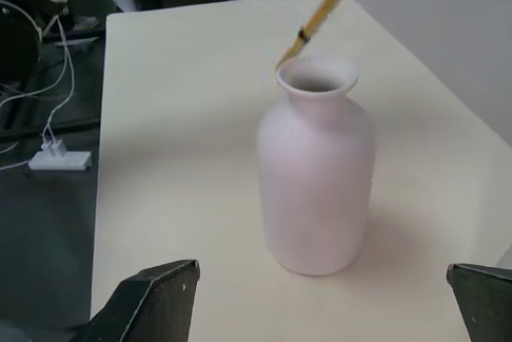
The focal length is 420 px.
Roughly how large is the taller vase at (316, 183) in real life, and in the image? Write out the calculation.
Real size ≈ 14.5 cm
Endpoints: (316, 56), (316, 274)
Size in the image = 274 − 56 = 218 px
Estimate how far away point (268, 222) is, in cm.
29.5
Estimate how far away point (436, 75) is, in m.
0.513
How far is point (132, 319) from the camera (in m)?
0.066
